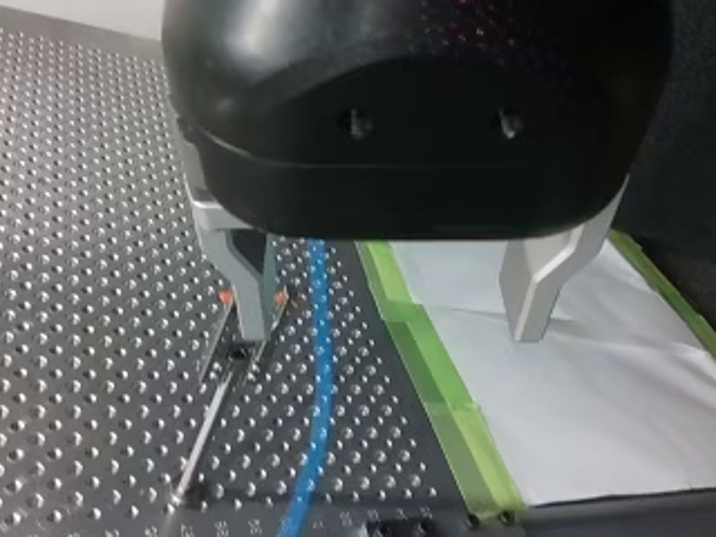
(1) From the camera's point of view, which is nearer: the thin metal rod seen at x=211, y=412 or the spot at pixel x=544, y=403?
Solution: the thin metal rod seen at x=211, y=412
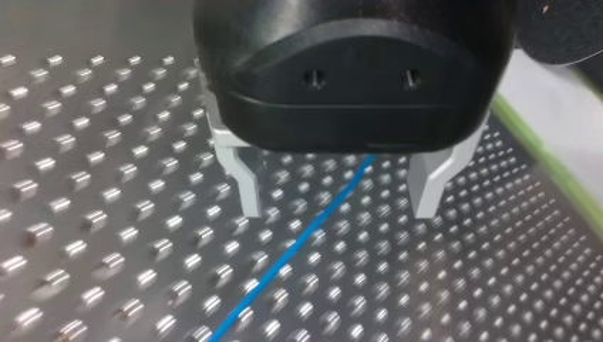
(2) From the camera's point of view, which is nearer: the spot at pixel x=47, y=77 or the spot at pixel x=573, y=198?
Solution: the spot at pixel x=47, y=77
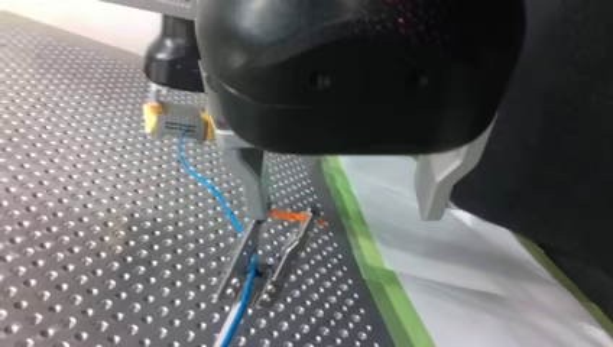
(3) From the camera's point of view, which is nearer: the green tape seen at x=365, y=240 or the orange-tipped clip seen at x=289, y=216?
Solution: the orange-tipped clip
